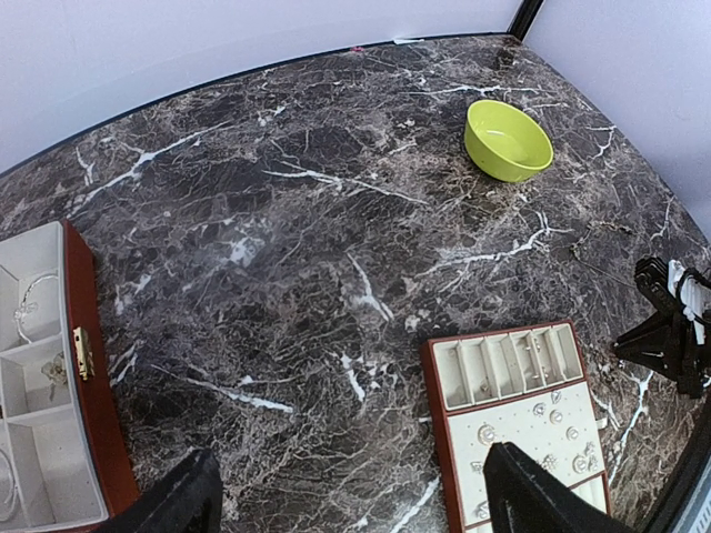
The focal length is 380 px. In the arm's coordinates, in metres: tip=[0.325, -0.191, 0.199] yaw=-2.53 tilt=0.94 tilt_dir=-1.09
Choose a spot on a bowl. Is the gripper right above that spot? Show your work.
Bowl: at (509, 147)
Spot straight below the gripper: (307, 465)
Gap right in the image ~ 0.234 m
Gap up in the image ~ 0.345 m
Image right, in the arm's axes = (cos(yaw), sin(yaw)) = (cos(-2.53), sin(-2.53)) = (-0.819, -0.574)
Image up, in the arm's axes = (-sin(yaw), cos(yaw)) = (0.574, -0.819)
Move = gap right * image right + gap up * image up = 0.234 * (-0.819, -0.574) + 0.345 * (0.574, -0.819) = (0.006, -0.417) m
Target = tip + move = (0.325, -0.191) + (0.006, -0.417) = (0.331, -0.608) m
Length of the move = sqrt(0.006**2 + (-0.417)**2) = 0.417 m
Lined up (within 0.02 m)? 0.417 >= 0.02, so no
